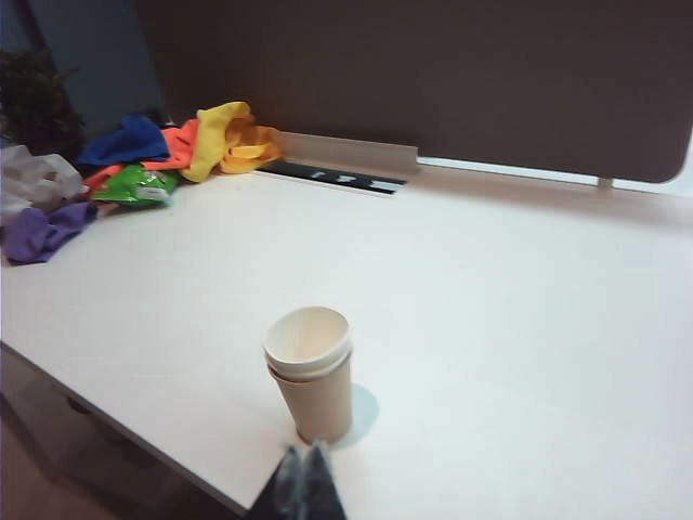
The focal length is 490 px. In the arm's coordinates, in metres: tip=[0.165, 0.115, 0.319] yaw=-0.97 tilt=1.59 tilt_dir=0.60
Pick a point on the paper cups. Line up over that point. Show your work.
Paper cups: at (311, 372)
Where the gripper would land: below the image
Gap right in the image ≈ -0.052 m
Gap up in the image ≈ 0.232 m
Image right, in the arm's axes = (cos(yaw), sin(yaw)) = (cos(-0.97), sin(-0.97)) = (0.565, -0.825)
Image up, in the arm's axes = (-sin(yaw), cos(yaw)) = (0.825, 0.565)
Move = gap right × image right + gap up × image up = -0.052 × (0.565, -0.825) + 0.232 × (0.825, 0.565) = (0.162, 0.174) m
Target = tip + move = (0.165, 0.115) + (0.162, 0.174) = (0.327, 0.289) m
Length of the move = √(0.162² + 0.174²) = 0.238 m
Already lined up (within 0.02 m)? 0.238 ≥ 0.02, so no
